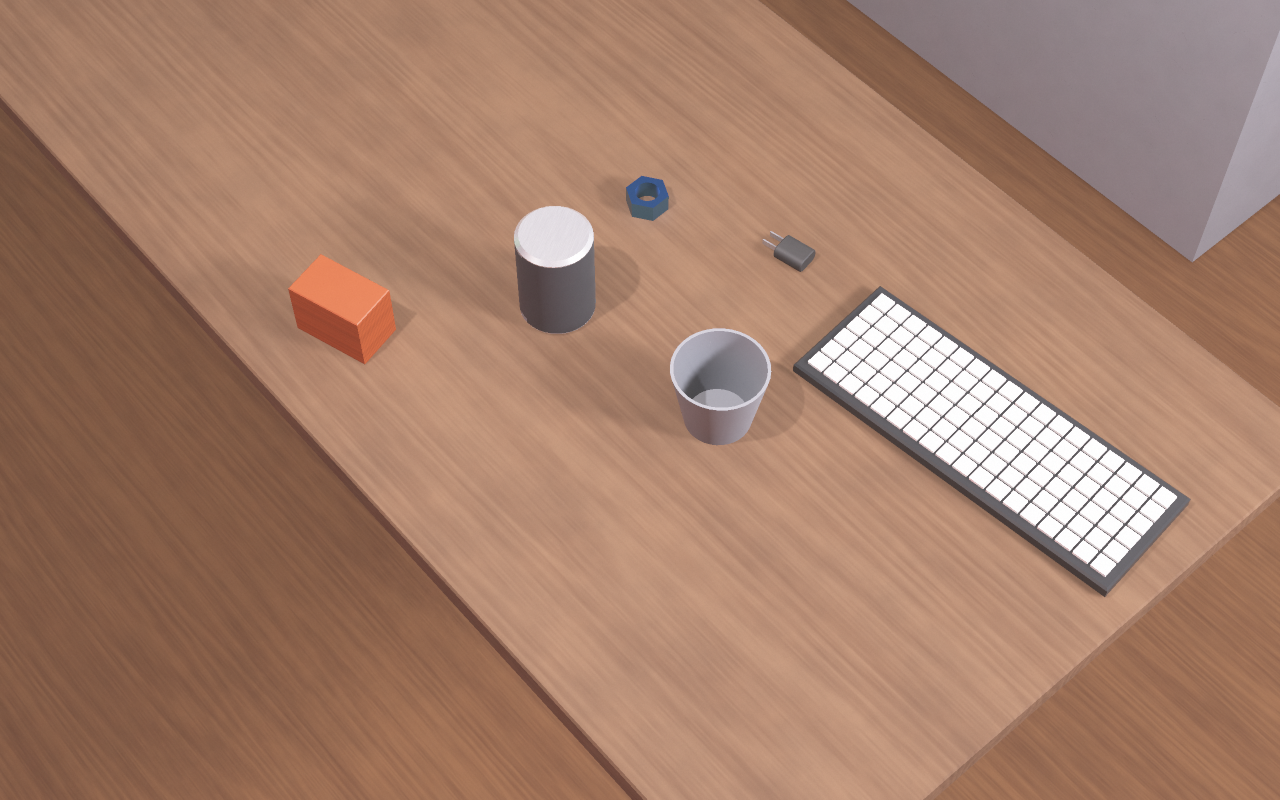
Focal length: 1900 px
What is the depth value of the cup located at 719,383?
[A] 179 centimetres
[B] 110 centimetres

[A] 179 centimetres

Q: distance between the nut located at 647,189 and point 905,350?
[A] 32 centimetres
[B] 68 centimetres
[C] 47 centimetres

[A] 32 centimetres

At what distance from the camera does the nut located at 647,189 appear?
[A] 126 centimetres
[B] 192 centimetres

[B] 192 centimetres

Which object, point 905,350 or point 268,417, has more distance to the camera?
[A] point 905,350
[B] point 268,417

[B] point 268,417

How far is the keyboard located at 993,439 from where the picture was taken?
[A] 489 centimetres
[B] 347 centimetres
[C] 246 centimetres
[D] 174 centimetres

[D] 174 centimetres

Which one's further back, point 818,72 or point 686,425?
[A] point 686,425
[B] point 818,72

[B] point 818,72

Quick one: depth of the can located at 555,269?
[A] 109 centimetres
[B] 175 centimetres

[B] 175 centimetres

